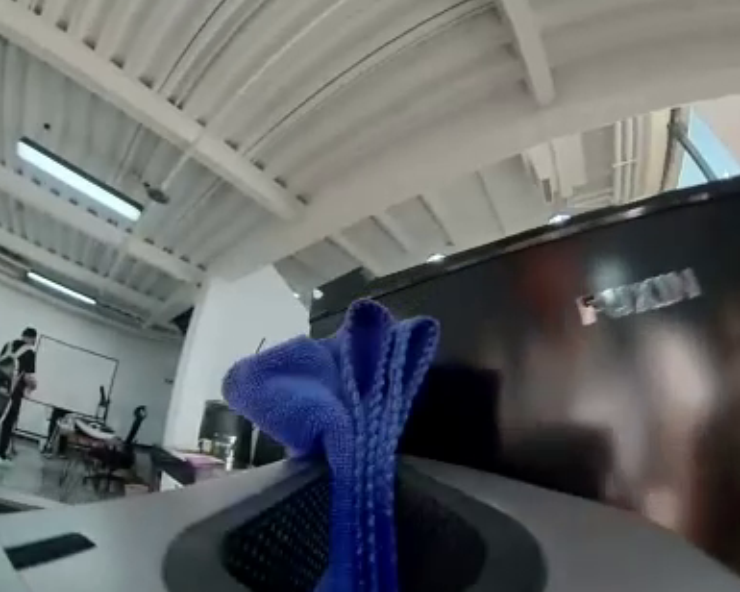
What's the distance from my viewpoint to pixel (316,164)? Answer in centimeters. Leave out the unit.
206
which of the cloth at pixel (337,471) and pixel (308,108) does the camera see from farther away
pixel (308,108)
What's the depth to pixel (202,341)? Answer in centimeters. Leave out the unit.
294
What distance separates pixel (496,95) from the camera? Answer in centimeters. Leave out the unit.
150
